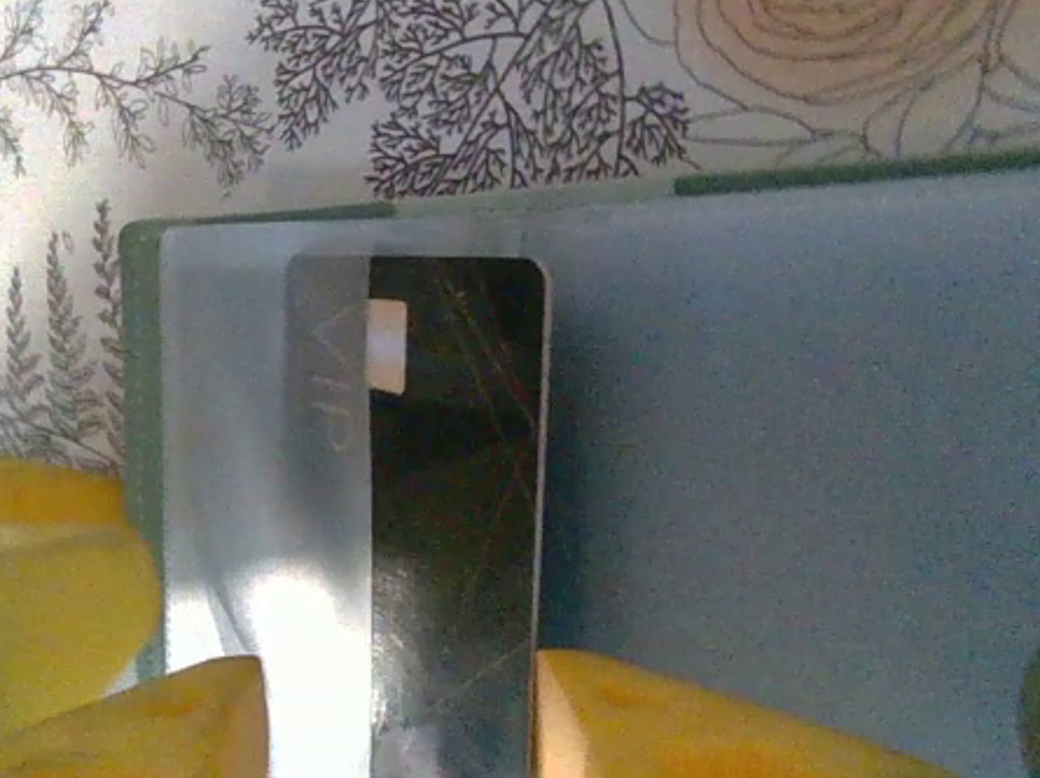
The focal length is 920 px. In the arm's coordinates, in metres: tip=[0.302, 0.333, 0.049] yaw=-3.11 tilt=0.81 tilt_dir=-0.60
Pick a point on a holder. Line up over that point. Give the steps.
Holder: pixel (805, 400)
Spot straight below the gripper: (510, 648)
Gap right in the image ~ 0.032 m
Gap up in the image ~ 0.030 m
Image right, in the arm's axes = (cos(yaw), sin(yaw)) = (cos(-3.11), sin(-3.11)) = (-1.000, -0.032)
Image up, in the arm's axes = (-sin(yaw), cos(yaw)) = (0.032, -1.000)
Move = gap right * image right + gap up * image up = 0.032 * (-1.000, -0.032) + 0.030 * (0.032, -1.000) = (-0.031, -0.031) m
Goal = tip + move = (0.302, 0.333) + (-0.031, -0.031) = (0.271, 0.302) m
Distance to move = sqrt((-0.031)**2 + (-0.031)**2) = 0.044 m
Lined up already (within 0.02 m)? 0.044 >= 0.02, so no
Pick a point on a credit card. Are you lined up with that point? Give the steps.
Credit card: pixel (454, 496)
Spot straight below the gripper: (510, 648)
Gap right in the image ~ -0.006 m
Gap up in the image ~ 0.018 m
Image right, in the arm's axes = (cos(yaw), sin(yaw)) = (cos(-3.11), sin(-3.11)) = (-1.000, -0.032)
Image up, in the arm's axes = (-sin(yaw), cos(yaw)) = (0.032, -1.000)
Move = gap right * image right + gap up * image up = -0.006 * (-1.000, -0.032) + 0.018 * (0.032, -1.000) = (0.007, -0.018) m
Goal = tip + move = (0.302, 0.333) + (0.007, -0.018) = (0.309, 0.315) m
Distance to move = sqrt(0.007**2 + (-0.018)**2) = 0.019 m
Lined up (within 0.02 m)? 0.019 < 0.02, so yes
